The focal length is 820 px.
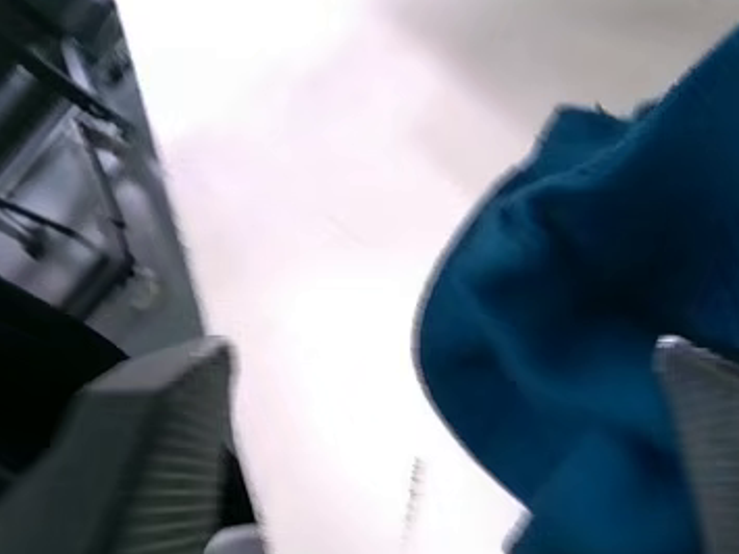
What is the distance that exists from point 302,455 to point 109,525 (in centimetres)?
14.9

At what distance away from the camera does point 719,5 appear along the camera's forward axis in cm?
18.9

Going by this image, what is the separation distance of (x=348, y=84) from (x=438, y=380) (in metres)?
0.154

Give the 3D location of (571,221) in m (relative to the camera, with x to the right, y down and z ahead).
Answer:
(0.032, -0.009, 0.129)

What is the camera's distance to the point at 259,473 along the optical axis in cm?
21.7

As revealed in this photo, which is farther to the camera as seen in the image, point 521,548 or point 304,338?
point 304,338

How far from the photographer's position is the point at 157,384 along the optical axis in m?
0.081

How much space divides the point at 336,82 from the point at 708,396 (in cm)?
22.2

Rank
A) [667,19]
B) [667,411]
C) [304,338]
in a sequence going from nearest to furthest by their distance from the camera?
[667,411] < [667,19] < [304,338]

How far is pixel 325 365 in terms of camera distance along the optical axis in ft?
0.725

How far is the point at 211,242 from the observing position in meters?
0.295

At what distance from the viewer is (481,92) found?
0.762 feet

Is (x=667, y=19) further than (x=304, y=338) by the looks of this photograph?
No

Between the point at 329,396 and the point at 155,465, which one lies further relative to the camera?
the point at 329,396

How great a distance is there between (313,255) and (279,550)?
0.089 m

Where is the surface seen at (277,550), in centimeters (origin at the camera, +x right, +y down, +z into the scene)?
(-2.2, 6.7, 20.0)

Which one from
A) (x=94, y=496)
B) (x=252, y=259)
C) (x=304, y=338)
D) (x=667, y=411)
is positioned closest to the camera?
(x=94, y=496)

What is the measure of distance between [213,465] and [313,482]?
114 millimetres

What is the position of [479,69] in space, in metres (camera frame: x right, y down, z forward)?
(0.033, -0.061, 0.239)

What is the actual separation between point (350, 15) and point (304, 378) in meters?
0.150

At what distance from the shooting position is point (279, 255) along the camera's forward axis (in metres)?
0.262

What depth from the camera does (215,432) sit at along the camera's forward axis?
0.095 m

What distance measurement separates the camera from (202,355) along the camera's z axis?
9.5cm
